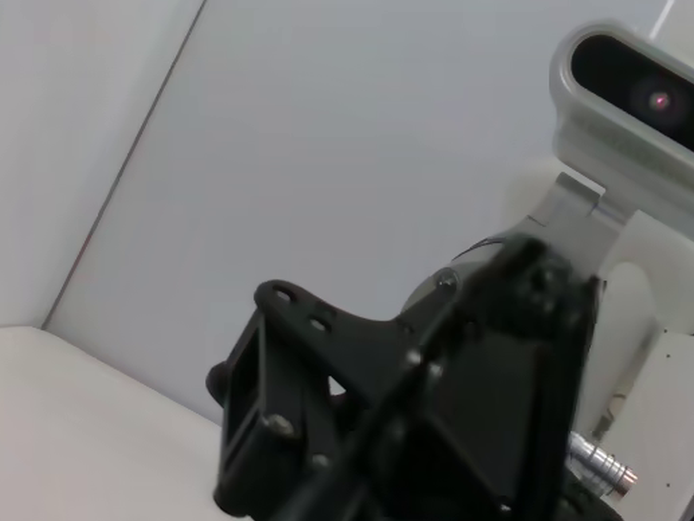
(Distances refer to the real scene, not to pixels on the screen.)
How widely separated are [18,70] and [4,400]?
0.23m

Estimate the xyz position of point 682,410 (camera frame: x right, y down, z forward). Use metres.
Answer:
(0.679, 0.304, 1.643)

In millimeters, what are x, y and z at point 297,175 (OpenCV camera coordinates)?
(-46, -79, 758)

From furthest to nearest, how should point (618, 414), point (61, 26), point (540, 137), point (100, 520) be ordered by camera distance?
point (618, 414) > point (540, 137) > point (61, 26) > point (100, 520)

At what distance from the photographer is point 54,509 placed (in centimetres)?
47.4

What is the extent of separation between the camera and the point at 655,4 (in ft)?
2.33

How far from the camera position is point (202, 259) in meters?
0.77

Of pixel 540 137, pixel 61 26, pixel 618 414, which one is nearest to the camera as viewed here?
pixel 61 26

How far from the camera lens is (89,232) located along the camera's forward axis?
0.79m

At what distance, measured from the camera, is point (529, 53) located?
72.5 centimetres

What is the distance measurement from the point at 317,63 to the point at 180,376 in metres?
0.32

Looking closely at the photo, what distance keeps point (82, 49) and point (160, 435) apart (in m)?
0.31

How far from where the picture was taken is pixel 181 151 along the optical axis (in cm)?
77.8

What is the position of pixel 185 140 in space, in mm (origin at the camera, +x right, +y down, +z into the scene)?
(-151, -113, 778)

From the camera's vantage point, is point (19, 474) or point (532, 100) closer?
point (19, 474)

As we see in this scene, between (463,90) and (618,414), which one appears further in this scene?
(618,414)

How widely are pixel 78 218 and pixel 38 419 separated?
231 mm

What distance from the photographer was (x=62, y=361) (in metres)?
0.73

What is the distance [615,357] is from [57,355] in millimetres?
1255

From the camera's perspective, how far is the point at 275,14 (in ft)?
2.51

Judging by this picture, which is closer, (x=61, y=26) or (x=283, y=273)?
(x=61, y=26)

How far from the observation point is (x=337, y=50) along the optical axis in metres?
0.75

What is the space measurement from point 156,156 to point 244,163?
86mm
